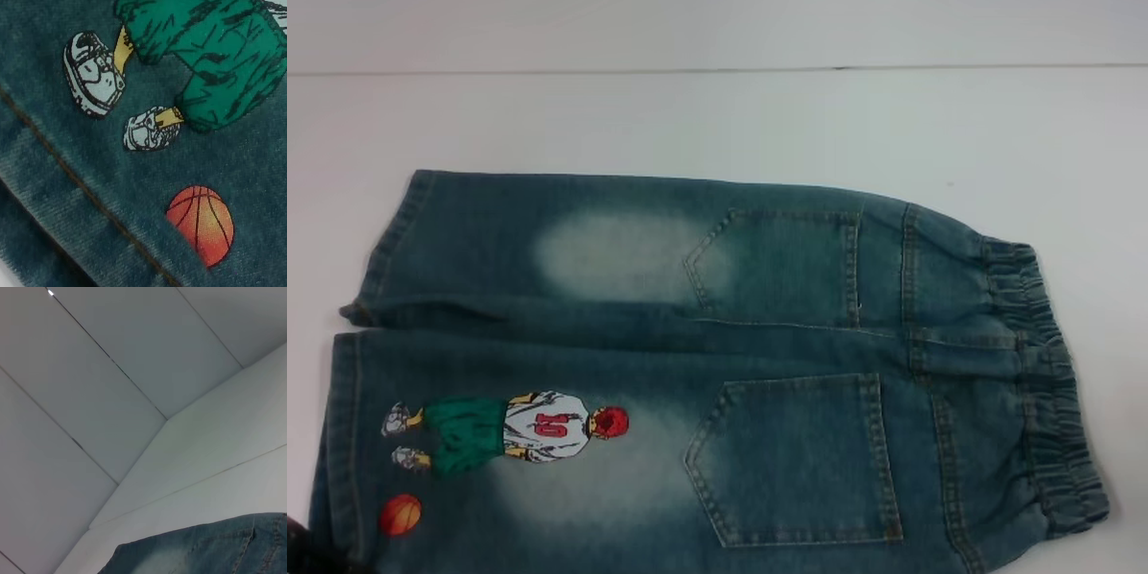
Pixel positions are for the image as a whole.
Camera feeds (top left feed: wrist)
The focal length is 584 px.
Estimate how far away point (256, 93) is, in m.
0.220
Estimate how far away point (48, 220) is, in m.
0.173
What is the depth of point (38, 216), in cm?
17.2
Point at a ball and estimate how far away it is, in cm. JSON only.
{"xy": [199, 224], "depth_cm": 19.9}
